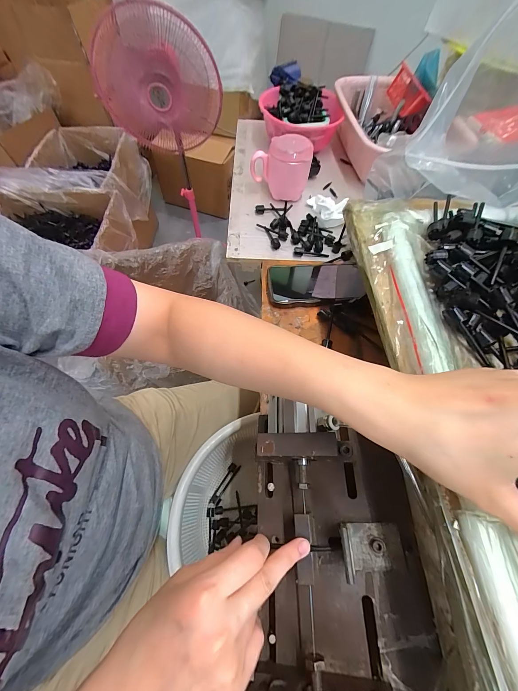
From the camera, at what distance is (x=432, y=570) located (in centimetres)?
24.2

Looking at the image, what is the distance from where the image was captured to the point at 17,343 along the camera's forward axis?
18.3cm

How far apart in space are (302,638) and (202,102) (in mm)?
1141

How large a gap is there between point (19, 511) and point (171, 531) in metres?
0.327

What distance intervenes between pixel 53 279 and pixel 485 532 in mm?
322

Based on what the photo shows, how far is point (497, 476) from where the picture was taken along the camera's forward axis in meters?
0.141

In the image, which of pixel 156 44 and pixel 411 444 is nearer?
pixel 411 444

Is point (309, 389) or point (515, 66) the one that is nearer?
point (309, 389)

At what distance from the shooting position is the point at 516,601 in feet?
0.502

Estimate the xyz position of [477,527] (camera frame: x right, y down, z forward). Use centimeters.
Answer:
(13.7, 11.4, 17.1)

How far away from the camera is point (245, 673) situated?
0.571ft

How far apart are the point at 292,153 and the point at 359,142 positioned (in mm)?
194

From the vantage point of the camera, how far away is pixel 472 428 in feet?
0.470

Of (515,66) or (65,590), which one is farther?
(515,66)

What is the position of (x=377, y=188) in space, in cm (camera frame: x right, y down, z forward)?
(19.5, -25.7, 44.7)

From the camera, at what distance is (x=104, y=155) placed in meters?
1.251

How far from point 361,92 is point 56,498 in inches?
36.92

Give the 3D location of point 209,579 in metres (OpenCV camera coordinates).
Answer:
(-0.032, 0.155, 0.181)

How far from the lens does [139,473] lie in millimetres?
360

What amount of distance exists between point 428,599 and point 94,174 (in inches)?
53.57

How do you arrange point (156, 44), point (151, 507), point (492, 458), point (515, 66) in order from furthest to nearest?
1. point (156, 44)
2. point (515, 66)
3. point (151, 507)
4. point (492, 458)

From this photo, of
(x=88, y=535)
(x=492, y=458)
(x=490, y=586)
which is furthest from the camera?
(x=88, y=535)

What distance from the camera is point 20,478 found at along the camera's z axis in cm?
17.7
